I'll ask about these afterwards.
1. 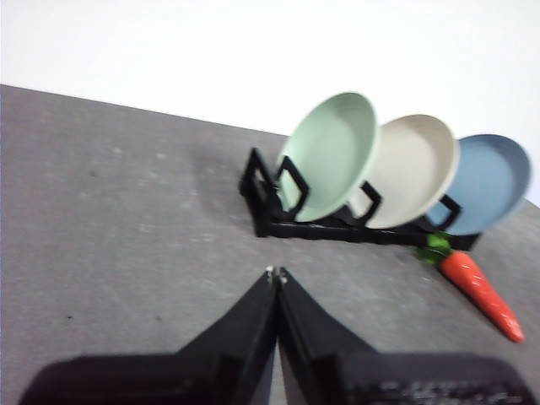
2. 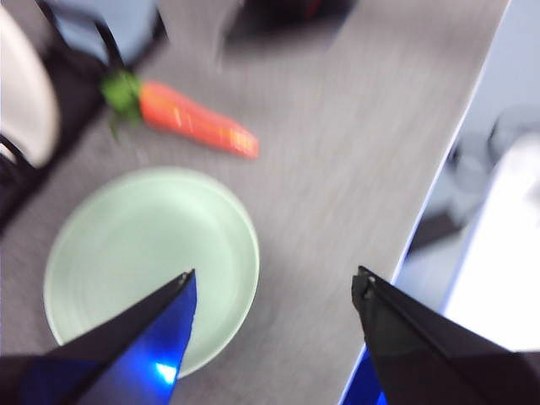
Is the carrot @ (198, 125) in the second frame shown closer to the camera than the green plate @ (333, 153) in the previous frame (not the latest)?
yep
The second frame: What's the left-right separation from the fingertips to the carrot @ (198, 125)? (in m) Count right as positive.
-0.084
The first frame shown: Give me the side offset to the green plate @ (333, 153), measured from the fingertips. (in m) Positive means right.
0.083
